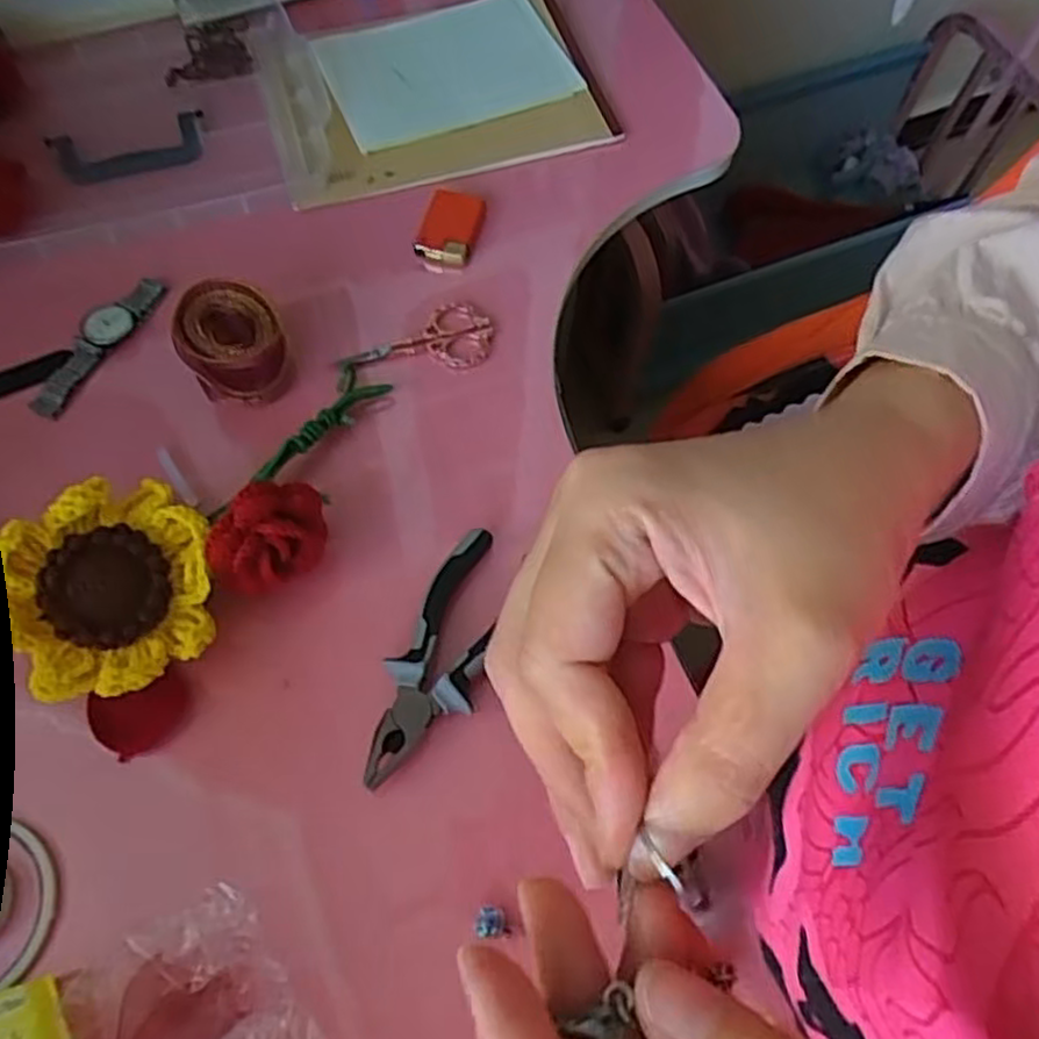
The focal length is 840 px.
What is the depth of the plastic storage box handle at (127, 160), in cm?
63.9
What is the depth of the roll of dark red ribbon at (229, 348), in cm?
53.4
